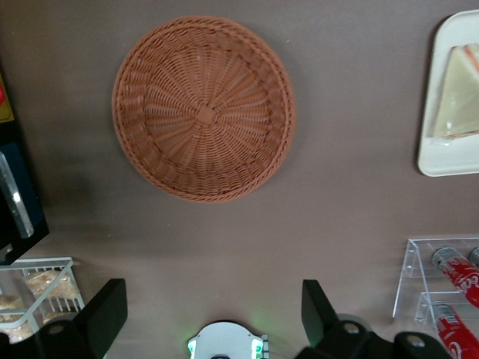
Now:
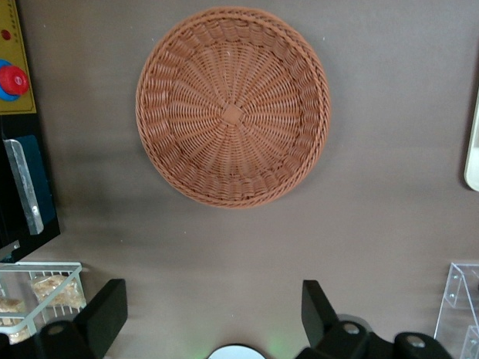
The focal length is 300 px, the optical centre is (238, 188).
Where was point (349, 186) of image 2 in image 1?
[317, 176]
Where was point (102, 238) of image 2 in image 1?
[90, 234]
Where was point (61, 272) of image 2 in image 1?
[53, 268]
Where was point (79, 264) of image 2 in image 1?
[70, 259]
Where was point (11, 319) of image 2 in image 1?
[11, 315]
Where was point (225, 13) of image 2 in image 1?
[193, 22]
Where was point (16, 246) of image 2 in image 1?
[9, 249]
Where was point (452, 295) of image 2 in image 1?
[409, 266]
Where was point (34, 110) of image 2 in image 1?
[12, 118]
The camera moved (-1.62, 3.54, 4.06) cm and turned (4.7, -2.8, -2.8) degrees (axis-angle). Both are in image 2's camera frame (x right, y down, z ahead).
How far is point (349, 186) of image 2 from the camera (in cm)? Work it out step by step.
Match in image 1: (317, 176)
Lens distortion: small
Without the rotation = (317, 176) rotated by (-4.7, 2.8, 2.8) degrees = (333, 205)
Shift in y = 205 − 186 = 19 px
Pixels from centre = 205 − 188 = 17 px
Depth = (focal length × move down − pixels from centre × move ahead) / shift = (300 × 3.54 − 17 × 4.06) / 19 = (1062 − 69.02) / 19 = 992.98 / 19 = 52.3 cm
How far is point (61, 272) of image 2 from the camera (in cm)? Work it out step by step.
Match in image 1: (53, 268)
Lens distortion: small
Without the rotation = (53, 268) rotated by (-4.7, 2.8, 2.8) degrees = (64, 283)
Shift in y = 283 − 272 = 11 px
Pixels from centre = 283 − 188 = 95 px
Depth = (focal length × move down − pixels from centre × move ahead) / shift = (300 × 3.54 − 95 × 4.06) / 11 = (1062 − 385.7) / 11 = 676.3 / 11 = 61.5 cm
